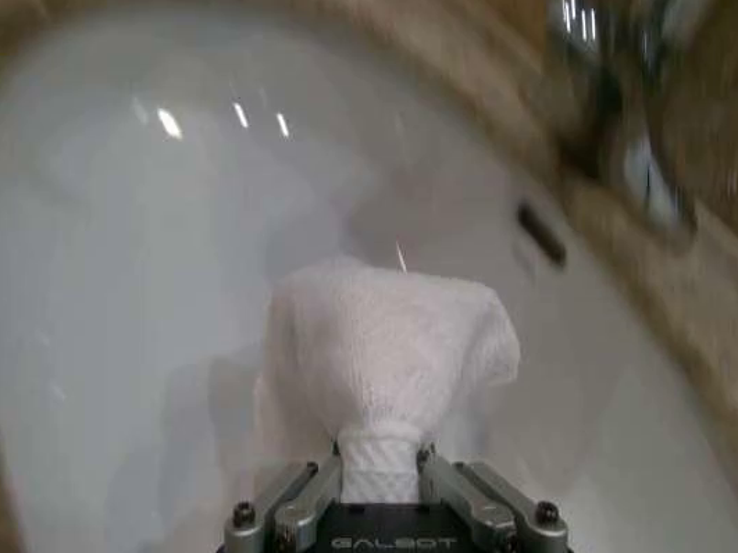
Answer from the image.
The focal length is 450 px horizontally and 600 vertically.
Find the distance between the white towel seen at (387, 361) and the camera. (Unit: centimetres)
18.0 cm.
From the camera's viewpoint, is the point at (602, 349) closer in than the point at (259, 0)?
Yes.
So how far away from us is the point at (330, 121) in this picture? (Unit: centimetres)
38.4 cm.
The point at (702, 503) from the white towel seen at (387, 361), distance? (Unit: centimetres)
18.9 cm.
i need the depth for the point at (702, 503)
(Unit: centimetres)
23.5 cm.
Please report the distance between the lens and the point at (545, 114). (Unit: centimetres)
33.9 cm.
